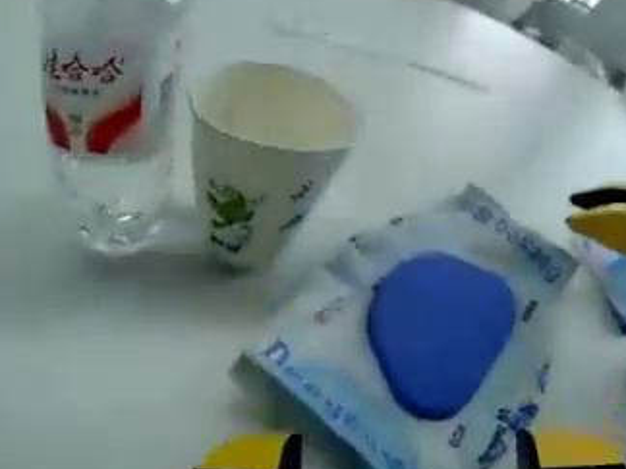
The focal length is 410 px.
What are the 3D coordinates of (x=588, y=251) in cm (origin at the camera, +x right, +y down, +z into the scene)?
(23.9, 1.3, 30.1)

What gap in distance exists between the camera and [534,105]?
52.9 cm

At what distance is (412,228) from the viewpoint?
0.766ft

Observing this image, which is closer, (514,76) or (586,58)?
(514,76)

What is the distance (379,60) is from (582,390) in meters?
0.386

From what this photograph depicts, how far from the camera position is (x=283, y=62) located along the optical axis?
0.359 m

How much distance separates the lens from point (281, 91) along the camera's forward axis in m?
0.182

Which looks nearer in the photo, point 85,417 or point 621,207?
point 85,417

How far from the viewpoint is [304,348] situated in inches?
6.48

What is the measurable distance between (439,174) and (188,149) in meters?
0.186

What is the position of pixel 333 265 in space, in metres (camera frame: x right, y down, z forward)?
(0.010, 0.015, 0.199)

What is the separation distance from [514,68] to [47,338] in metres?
0.765

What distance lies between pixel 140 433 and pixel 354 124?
151 mm

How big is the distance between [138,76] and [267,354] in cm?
11.0

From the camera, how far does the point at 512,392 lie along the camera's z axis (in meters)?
0.184

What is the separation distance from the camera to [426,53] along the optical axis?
0.507 meters

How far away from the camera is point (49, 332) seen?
148mm

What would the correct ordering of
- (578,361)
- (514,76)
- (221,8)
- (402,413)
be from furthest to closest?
(514,76) → (221,8) → (578,361) → (402,413)

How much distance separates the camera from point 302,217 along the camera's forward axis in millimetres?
182

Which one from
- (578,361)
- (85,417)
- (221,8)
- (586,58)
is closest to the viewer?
(85,417)

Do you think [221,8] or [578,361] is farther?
[221,8]

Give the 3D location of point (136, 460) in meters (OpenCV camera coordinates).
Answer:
(-0.071, 0.081, 0.127)

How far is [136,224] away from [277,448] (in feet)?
0.405
